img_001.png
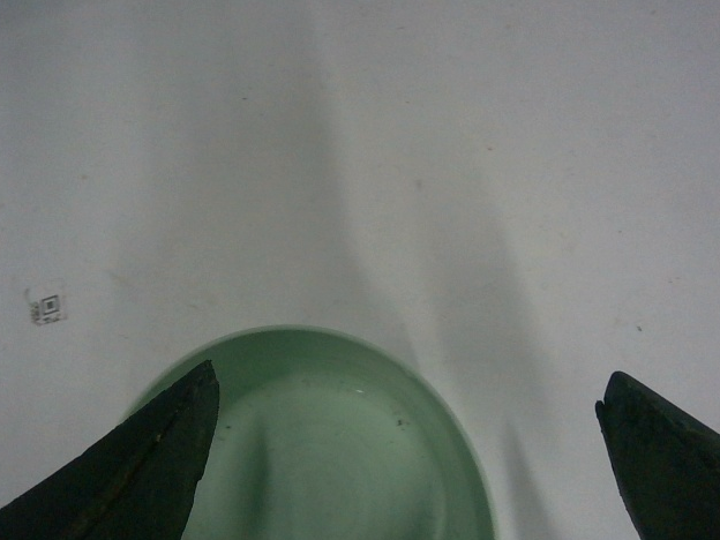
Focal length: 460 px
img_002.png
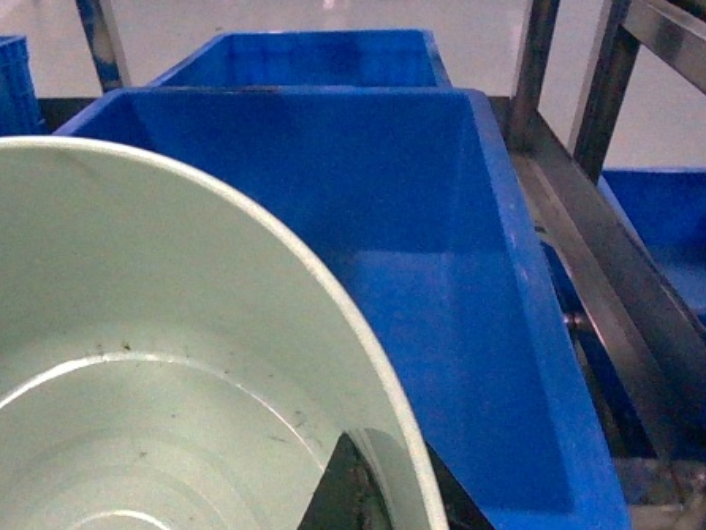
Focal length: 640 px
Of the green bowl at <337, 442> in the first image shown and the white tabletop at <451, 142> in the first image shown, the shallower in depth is the green bowl.
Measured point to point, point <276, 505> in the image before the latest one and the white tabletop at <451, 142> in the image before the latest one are 0.169 m apart.
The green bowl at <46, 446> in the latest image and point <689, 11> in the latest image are 0.895 m apart.
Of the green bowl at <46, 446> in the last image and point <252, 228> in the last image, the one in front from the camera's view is point <252, 228> in the last image.
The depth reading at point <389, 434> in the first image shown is 0.176 m.
